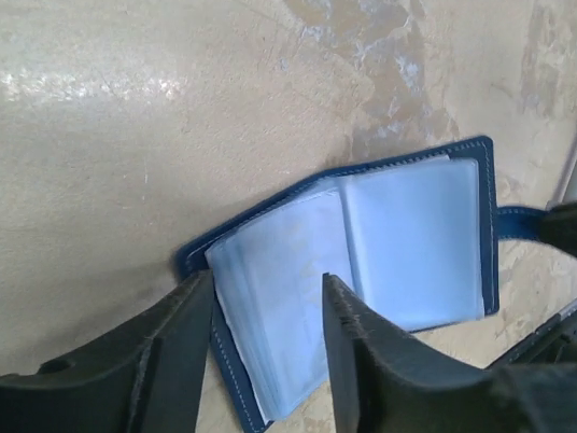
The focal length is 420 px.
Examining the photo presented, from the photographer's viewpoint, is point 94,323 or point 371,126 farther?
point 371,126

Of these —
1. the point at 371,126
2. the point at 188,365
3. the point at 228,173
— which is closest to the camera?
the point at 188,365

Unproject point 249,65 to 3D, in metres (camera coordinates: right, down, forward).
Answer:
(-0.015, -0.060, 0.164)

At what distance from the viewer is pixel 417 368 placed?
0.069 m

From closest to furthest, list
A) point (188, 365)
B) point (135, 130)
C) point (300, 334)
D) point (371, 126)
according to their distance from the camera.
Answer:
point (188, 365), point (135, 130), point (300, 334), point (371, 126)

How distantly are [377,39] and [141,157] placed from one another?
132mm

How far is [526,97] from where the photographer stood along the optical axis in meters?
0.321

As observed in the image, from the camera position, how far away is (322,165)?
0.199 meters

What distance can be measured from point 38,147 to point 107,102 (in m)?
0.025

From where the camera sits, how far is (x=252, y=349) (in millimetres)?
176

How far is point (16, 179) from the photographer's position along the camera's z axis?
0.402ft

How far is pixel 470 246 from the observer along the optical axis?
0.662ft

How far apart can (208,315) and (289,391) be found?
0.248 ft

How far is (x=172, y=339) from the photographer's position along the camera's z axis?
0.096m

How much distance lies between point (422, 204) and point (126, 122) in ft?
0.433

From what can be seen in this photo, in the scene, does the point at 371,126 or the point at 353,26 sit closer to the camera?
the point at 353,26

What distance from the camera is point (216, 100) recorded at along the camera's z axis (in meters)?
0.159

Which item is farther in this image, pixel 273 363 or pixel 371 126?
pixel 371 126

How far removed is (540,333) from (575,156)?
0.183 metres

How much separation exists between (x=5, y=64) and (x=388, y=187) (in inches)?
5.91

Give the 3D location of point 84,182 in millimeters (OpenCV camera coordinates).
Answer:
(-66, -11, 134)

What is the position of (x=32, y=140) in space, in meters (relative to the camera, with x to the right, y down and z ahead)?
(-0.076, -0.023, 0.123)

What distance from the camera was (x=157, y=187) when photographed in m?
0.150
